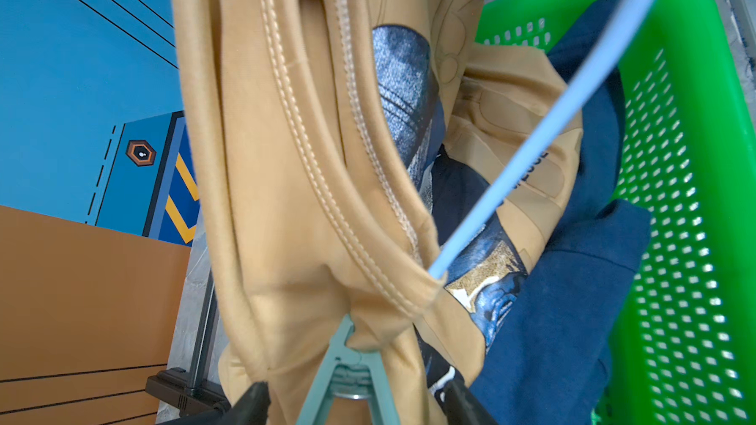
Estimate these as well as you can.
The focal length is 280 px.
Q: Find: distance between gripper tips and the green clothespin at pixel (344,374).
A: 1.1 cm
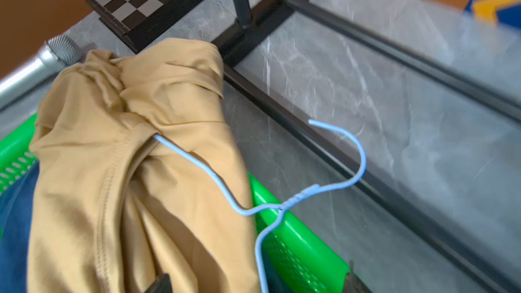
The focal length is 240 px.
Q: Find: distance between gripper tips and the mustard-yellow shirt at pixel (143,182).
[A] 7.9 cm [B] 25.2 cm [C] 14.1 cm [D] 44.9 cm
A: [C] 14.1 cm
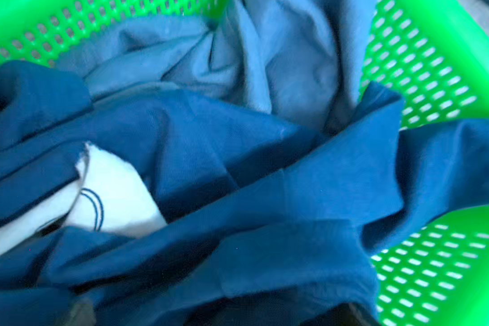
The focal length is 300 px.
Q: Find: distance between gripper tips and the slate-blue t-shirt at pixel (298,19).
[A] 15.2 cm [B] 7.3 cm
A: [A] 15.2 cm
